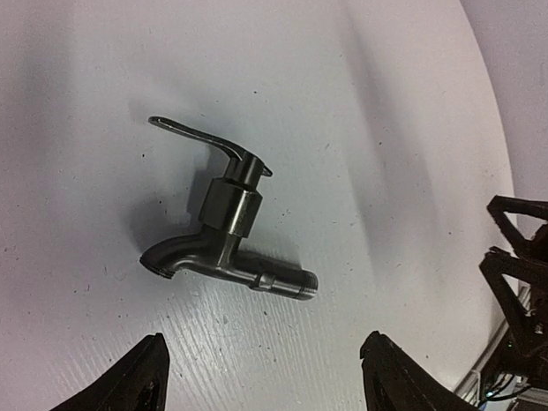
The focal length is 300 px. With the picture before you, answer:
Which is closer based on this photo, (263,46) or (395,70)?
(263,46)

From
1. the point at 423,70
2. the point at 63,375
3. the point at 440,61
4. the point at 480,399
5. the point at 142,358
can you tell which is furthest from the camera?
the point at 480,399

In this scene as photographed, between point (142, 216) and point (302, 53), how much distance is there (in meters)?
0.17

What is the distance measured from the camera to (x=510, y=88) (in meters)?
0.43

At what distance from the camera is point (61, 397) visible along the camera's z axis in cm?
11.9

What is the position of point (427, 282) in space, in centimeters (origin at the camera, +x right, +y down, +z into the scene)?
(16.2, 8.2, 28.2)

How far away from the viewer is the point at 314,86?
0.22 meters

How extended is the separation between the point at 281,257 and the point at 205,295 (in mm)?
56

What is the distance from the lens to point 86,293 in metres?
0.14

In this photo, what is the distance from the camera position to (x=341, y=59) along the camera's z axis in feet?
0.77

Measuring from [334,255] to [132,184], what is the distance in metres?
0.15

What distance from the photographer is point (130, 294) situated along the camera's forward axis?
0.15 metres

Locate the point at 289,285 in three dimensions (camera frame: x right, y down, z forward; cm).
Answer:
(1.0, 4.9, 17.9)

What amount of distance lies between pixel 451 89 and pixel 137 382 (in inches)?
17.46

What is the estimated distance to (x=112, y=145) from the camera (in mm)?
146

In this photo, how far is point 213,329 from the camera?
169 mm

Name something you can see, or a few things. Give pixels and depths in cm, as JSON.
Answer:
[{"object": "faucet", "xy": [228, 217], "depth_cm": 15.1}]

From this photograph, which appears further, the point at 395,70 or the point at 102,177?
the point at 395,70
